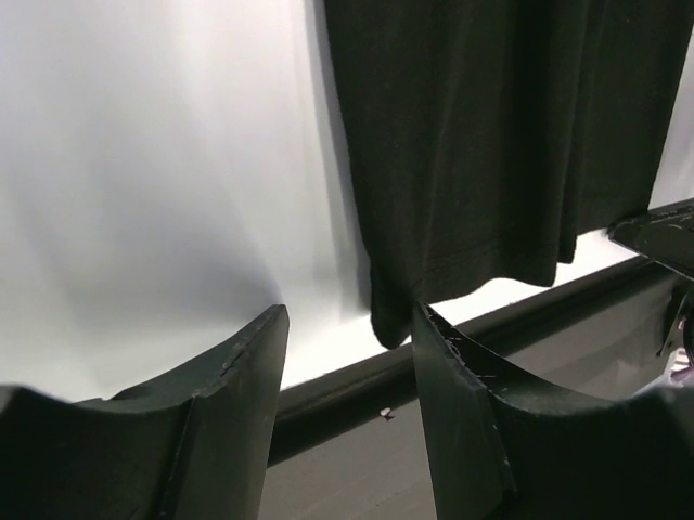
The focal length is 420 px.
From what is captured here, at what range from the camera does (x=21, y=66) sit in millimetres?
98

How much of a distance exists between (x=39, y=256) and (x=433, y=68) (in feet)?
0.44

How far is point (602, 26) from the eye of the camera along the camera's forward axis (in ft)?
0.60

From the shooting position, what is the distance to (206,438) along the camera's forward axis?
0.07 meters

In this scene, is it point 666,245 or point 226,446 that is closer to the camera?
point 226,446

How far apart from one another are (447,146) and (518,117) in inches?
1.66

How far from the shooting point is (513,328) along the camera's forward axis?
25.6 centimetres

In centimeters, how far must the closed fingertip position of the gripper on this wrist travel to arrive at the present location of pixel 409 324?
4.8

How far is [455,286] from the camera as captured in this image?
0.658 ft

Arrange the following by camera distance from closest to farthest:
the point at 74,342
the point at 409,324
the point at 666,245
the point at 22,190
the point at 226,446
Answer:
the point at 226,446
the point at 22,190
the point at 74,342
the point at 409,324
the point at 666,245

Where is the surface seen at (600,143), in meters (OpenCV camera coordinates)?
(0.132, -0.064, 0.222)

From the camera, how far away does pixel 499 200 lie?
19.6 cm

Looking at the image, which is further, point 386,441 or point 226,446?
point 386,441

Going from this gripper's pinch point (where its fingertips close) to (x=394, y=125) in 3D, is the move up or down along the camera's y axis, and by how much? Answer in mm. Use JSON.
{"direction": "up", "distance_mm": 65}

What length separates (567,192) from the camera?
214 mm

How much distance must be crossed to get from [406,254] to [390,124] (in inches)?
2.02

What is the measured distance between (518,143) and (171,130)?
0.472ft

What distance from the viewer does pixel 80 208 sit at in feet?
0.38

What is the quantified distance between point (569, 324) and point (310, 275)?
0.20 m

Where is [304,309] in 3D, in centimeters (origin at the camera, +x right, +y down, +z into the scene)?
(-1.9, 1.8, 16.9)

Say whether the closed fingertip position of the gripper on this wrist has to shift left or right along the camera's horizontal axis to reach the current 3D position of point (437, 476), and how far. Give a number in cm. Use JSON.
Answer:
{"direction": "right", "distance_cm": 2.4}

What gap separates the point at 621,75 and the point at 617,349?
21.1 centimetres

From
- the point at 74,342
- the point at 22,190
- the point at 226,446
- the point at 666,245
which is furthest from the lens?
the point at 666,245

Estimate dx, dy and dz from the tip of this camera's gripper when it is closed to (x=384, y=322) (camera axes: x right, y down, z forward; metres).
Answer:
(0.016, 0.007, 0.032)

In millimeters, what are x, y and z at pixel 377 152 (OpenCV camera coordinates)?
(9, -38, 146)

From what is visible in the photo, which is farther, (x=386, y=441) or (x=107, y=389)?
(x=386, y=441)

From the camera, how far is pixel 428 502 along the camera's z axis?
262 millimetres
